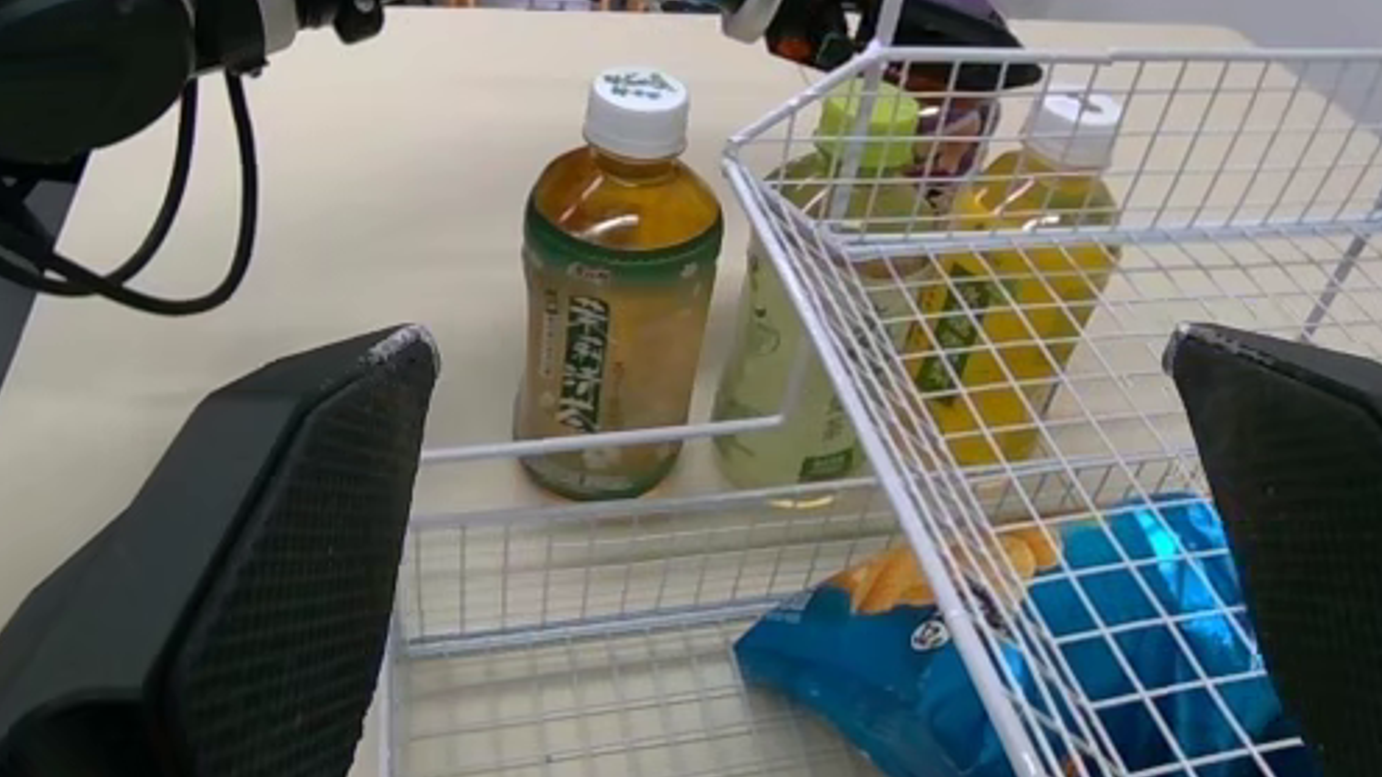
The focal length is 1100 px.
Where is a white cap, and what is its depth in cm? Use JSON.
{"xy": [639, 107], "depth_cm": 30.0}
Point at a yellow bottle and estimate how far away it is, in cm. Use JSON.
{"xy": [1004, 321], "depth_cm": 35.0}
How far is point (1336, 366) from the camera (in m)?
0.082
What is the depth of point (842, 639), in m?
0.270
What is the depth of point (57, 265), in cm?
29.2
